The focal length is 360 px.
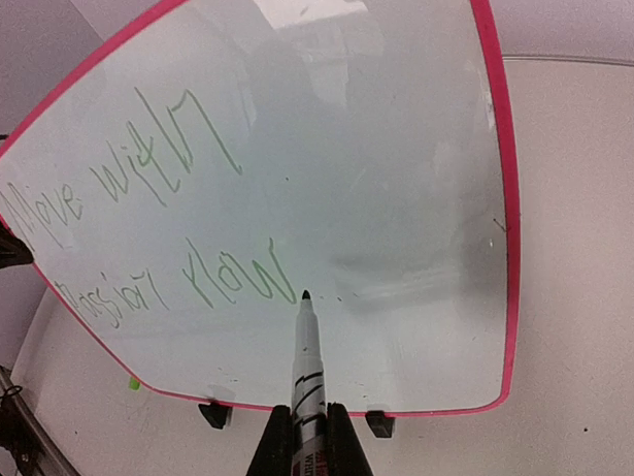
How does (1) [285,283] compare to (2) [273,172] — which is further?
(1) [285,283]

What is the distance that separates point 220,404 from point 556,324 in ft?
0.997

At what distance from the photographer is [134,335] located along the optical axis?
0.835 ft

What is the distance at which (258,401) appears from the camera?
10.71 inches

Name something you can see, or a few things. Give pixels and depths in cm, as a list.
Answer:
- marker [304,354]: 11.2 cm

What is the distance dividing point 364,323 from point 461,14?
0.143 m

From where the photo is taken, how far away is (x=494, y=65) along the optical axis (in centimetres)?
9.0

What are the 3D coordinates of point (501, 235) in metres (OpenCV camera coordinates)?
(0.072, -0.001, 0.126)

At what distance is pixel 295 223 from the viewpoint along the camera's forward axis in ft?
0.480

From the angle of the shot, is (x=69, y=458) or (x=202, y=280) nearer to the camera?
(x=202, y=280)

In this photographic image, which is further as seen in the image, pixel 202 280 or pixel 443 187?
pixel 202 280

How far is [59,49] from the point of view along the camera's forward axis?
56.7cm

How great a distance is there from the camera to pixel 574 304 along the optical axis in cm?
24.1

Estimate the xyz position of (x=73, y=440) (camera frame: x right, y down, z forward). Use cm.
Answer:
(-34.1, 28.5, 36.2)

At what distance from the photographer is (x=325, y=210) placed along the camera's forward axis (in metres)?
0.139

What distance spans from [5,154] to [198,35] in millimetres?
172

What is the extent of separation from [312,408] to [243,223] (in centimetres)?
8.7

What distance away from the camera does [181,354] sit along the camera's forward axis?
0.251 m
